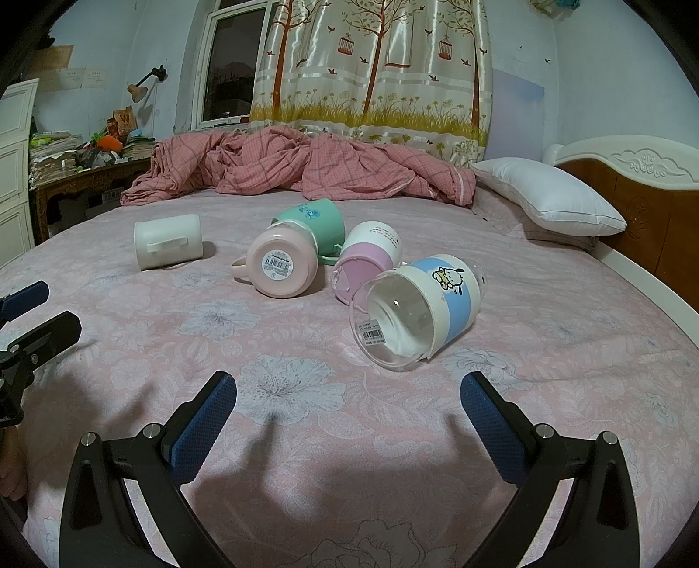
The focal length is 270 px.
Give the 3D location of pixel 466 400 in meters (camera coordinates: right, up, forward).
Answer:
(0.052, -0.047, 0.104)

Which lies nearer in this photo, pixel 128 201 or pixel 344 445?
pixel 344 445

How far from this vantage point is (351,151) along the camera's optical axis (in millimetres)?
993

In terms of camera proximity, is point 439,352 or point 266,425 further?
point 439,352

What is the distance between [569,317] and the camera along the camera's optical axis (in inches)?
11.64

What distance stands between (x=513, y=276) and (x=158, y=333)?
1.742 ft

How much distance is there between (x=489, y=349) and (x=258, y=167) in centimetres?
98.6

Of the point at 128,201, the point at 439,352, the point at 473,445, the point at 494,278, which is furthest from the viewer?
the point at 128,201

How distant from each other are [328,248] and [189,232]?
21.7 centimetres

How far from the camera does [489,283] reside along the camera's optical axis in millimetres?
376

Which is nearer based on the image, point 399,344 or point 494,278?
point 399,344

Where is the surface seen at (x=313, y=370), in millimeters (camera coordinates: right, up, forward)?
(-27, -57, 195)

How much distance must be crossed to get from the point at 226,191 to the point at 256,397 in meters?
0.993

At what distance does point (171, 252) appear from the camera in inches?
13.04

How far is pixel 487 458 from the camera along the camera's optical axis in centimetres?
12.4

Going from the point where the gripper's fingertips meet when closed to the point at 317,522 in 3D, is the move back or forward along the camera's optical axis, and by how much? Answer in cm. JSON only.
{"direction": "back", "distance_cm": 3.8}

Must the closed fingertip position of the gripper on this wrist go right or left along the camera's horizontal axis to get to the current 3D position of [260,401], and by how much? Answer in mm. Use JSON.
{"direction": "left", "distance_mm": 61}

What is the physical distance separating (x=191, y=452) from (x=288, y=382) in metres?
0.118

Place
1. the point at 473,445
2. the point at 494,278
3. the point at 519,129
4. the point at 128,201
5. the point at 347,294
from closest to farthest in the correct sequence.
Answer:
1. the point at 473,445
2. the point at 347,294
3. the point at 494,278
4. the point at 128,201
5. the point at 519,129

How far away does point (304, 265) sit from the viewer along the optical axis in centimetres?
28.9

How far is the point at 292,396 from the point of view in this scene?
0.552 feet

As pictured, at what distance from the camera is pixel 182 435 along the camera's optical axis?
0.062 metres

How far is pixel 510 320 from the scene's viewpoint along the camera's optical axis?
11.05 inches

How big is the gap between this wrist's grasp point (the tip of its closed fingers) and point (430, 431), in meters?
0.071

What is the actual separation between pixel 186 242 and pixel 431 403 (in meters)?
0.381

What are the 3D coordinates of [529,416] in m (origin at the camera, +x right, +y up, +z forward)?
(0.133, -0.090, 0.151)

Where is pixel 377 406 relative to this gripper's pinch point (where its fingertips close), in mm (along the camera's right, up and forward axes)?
(17, -37, 37)
